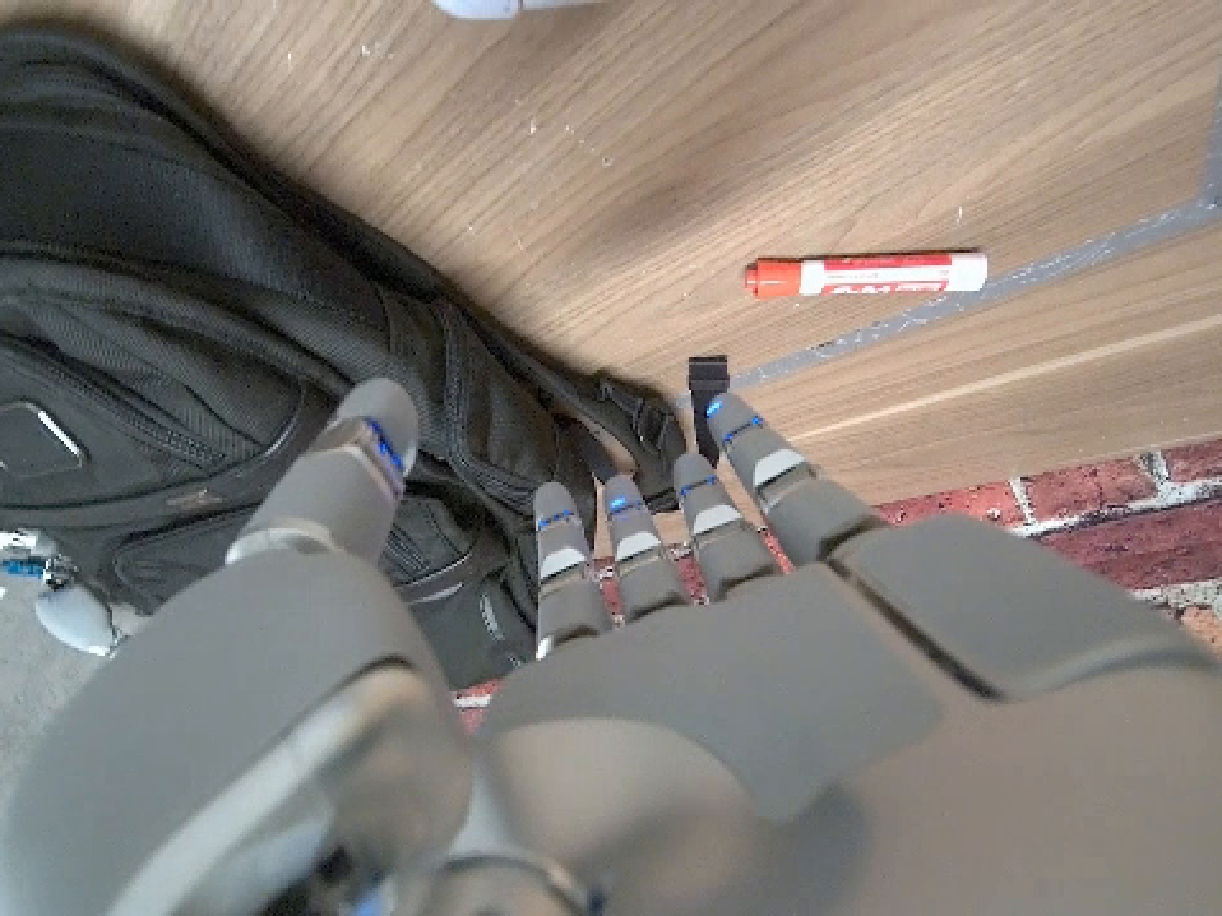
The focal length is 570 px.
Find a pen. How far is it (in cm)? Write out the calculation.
Position in the image: (863, 271)
Opposite edges: (743, 279), (988, 270)
Span in pixels = √((988 - 743)² + (279 - 270)²) = 245 px
True span ≈ 12.5 cm
Depth = focal length · true span / span in pixels = 570 · 12.5 / 245 = 29.1 cm
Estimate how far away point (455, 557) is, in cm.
36.0
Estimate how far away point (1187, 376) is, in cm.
38.1
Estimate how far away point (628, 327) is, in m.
0.374
